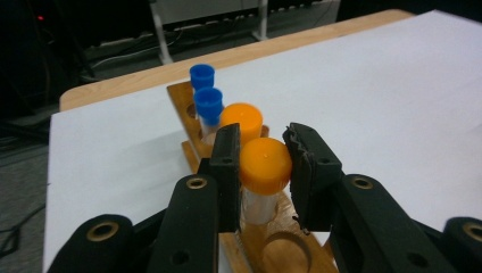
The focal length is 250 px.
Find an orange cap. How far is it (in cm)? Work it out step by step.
Pixel: (265, 159)
Edge pixels: (266, 138), (266, 195)
Span in the image = 195 - 138 = 57 px
Physical span ≈ 2.2 cm
Distance from the camera = focal length · physical span / span in the image = 250 · 2.2 / 57 = 9.6 cm
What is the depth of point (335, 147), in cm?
27.8
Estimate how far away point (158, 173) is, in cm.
25.7
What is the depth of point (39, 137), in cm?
111.7
